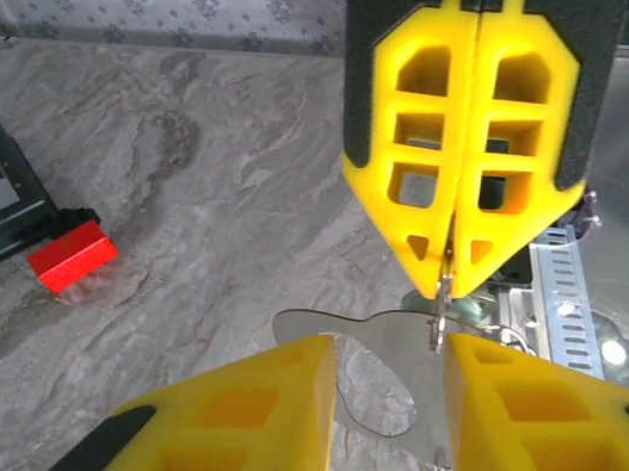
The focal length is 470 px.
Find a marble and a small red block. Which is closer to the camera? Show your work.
Marble: at (202, 155), depth ≈ 52.9 cm
Small red block: at (82, 249), depth ≈ 41.0 cm
Comparison: 41.0 < 52.9
Answer: small red block
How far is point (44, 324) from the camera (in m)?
0.393
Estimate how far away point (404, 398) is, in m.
0.355
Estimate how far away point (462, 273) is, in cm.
10.3
